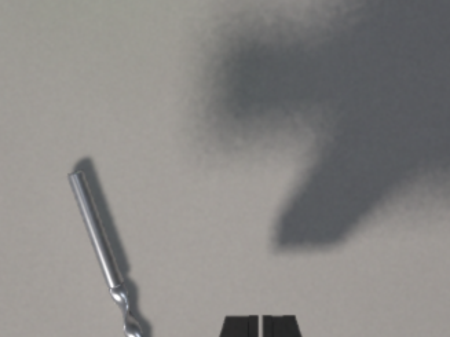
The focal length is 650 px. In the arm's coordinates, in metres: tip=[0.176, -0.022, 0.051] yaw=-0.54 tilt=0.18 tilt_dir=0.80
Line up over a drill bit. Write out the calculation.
Drill bit: pixel (112, 273)
Where the gripper would land: (257, 298)
Offset right in the picture ≈ -0.029 m
Offset up in the picture ≈ 0.008 m
Picture right, in the arm's axes = (cos(yaw), sin(yaw)) = (cos(-0.54), sin(-0.54)) = (0.858, -0.514)
Picture up, in the arm's axes = (-sin(yaw), cos(yaw)) = (0.514, 0.858)
Move = offset right × picture right + offset up × picture up = -0.029 × (0.858, -0.514) + 0.008 × (0.514, 0.858) = (-0.021, 0.022) m
New position = tip + move = (0.176, -0.022) + (-0.021, 0.022) = (0.155, 0.000) m
Length of the move = √((-0.021)² + 0.022²) = 0.030 m
Lined up before the move (within 0.02 m)? 0.030 ≥ 0.02, so no
